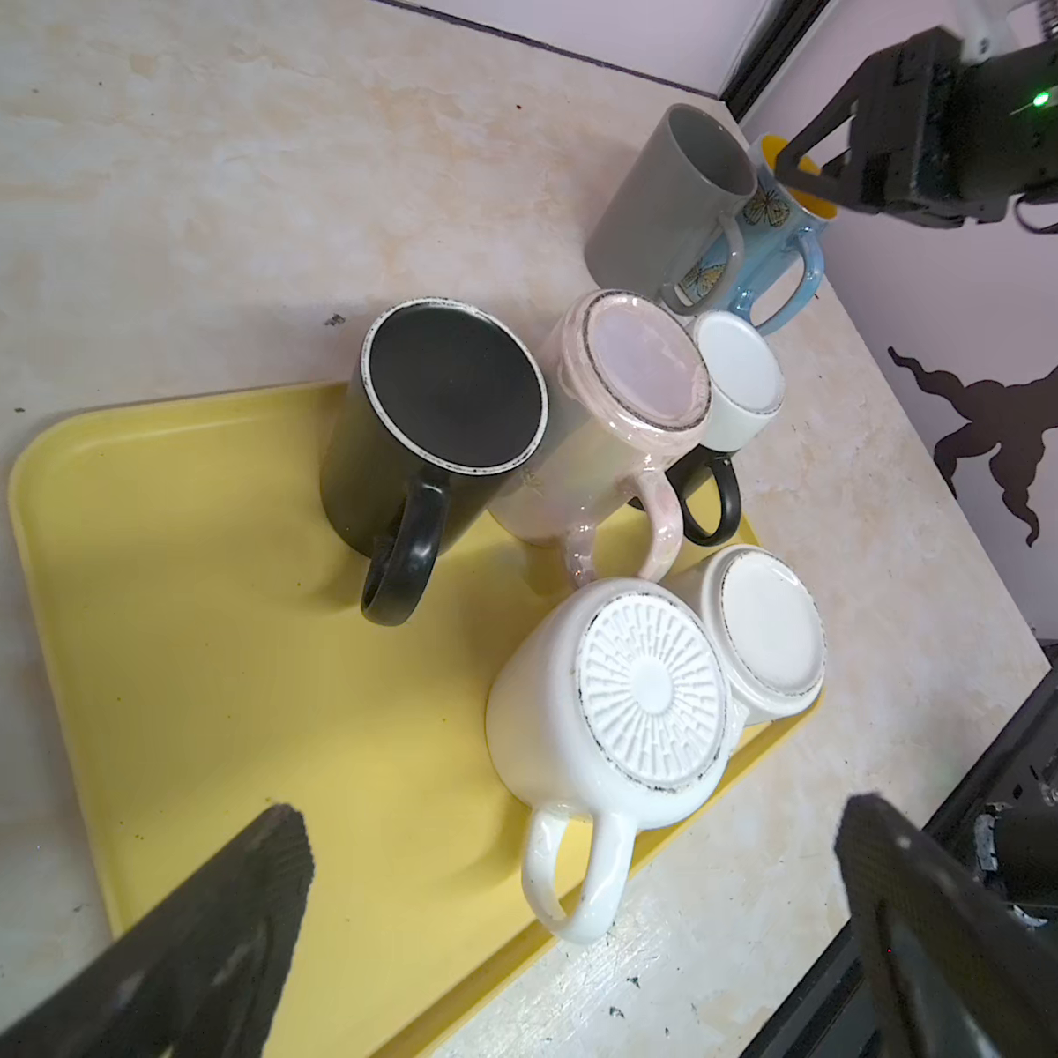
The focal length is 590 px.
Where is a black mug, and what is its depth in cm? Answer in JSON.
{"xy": [447, 402], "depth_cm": 23.7}
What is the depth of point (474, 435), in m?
0.24
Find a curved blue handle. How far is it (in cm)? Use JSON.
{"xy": [800, 299], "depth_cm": 45.8}
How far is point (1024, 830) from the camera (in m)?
0.39
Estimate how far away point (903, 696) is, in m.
0.45
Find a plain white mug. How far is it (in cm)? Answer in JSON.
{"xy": [611, 733], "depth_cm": 22.3}
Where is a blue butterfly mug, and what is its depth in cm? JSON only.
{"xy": [782, 218], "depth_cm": 44.9}
